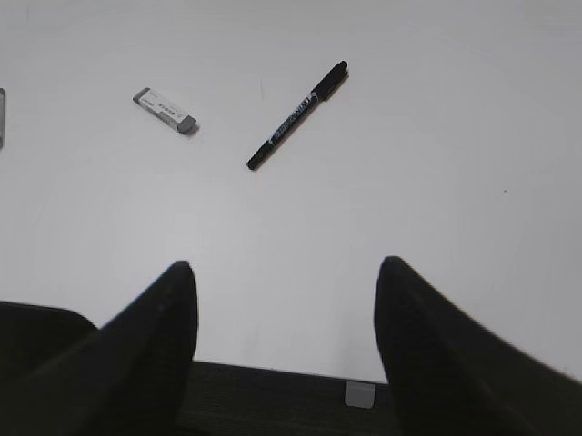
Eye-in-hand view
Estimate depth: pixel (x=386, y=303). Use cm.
11.1 centimetres
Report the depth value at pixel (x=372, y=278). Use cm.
32.9 centimetres
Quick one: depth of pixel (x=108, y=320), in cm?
31.3 centimetres
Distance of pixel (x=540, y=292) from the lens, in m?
0.327 metres
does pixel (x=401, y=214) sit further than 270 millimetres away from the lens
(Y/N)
Y
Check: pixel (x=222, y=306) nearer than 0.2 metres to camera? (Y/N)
N
